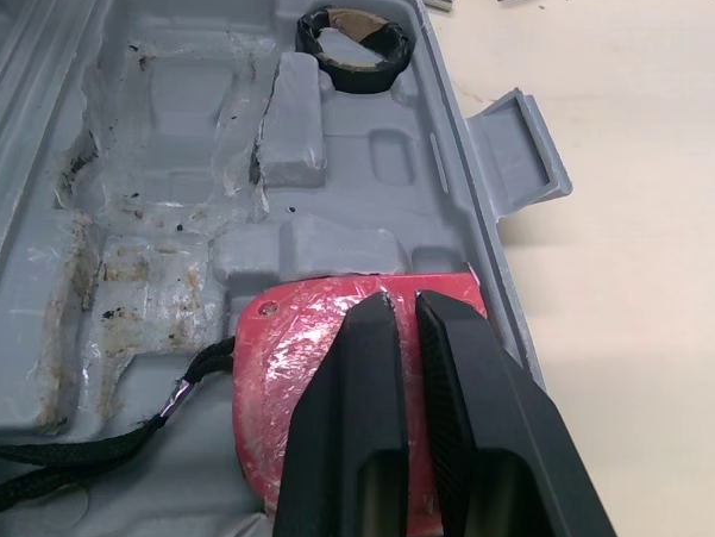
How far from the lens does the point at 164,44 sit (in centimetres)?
18.2

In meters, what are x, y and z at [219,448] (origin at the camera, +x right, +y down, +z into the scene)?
(-0.032, 0.042, 0.107)

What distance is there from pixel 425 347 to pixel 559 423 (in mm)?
30

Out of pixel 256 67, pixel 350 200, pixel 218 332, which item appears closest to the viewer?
pixel 218 332

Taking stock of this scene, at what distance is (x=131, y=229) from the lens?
0.14 meters

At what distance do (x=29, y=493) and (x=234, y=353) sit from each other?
0.05 m

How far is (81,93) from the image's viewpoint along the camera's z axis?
5.56 inches

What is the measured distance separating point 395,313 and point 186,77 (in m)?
0.13

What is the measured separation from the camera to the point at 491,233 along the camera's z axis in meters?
0.13

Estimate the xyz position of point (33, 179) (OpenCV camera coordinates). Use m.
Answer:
(-0.086, -0.024, 0.123)

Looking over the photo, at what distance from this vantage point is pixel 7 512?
9.7 cm

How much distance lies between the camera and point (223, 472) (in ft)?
0.35

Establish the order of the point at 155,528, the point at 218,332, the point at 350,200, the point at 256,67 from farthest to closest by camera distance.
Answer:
1. the point at 256,67
2. the point at 350,200
3. the point at 218,332
4. the point at 155,528

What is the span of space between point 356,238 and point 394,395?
0.226 feet

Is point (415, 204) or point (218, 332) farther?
point (415, 204)

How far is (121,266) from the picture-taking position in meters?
0.13

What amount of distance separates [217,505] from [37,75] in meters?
0.14

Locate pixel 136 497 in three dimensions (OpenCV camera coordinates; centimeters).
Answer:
(-4.8, 5.0, 10.1)

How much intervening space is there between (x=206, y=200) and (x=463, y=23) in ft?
0.61

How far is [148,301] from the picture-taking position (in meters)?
0.12

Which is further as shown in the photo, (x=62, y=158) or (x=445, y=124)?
(x=445, y=124)

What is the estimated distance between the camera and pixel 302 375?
95 mm

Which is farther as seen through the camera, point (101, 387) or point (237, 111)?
point (237, 111)
